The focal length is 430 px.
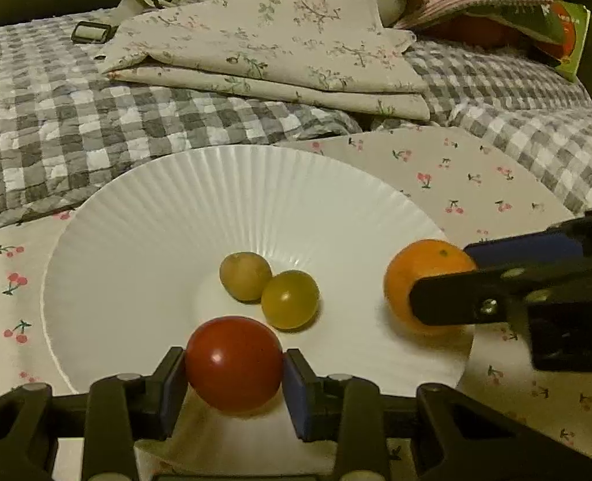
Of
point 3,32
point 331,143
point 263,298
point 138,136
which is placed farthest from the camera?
point 3,32

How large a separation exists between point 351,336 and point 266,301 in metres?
0.047

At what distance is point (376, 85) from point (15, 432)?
1.289ft

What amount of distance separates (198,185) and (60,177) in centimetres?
9.9

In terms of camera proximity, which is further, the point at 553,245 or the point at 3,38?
the point at 3,38

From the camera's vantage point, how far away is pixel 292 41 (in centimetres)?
44.0

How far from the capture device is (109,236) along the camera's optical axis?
217 millimetres

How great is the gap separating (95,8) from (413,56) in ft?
1.692

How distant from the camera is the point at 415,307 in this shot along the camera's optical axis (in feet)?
0.516

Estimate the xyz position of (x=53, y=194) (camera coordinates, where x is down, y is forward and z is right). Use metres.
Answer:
(-0.033, 0.256, -0.162)

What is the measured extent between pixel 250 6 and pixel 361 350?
42.0cm

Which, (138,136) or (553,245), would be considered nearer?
(553,245)

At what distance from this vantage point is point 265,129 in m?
0.333

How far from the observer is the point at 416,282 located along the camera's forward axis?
0.523 ft

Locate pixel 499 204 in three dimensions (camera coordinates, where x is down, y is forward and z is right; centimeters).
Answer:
(-3.0, 31.7, 16.4)

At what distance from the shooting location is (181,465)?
127 millimetres

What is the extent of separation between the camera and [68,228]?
0.204 metres

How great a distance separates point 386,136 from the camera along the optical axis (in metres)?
0.359

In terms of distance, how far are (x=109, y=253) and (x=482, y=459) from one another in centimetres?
20.0

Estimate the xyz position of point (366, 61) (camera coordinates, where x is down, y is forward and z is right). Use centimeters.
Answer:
(-18.6, 41.8, 7.8)

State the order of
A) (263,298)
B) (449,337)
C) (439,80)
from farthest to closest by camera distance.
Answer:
(439,80) → (263,298) → (449,337)

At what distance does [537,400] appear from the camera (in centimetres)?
20.8
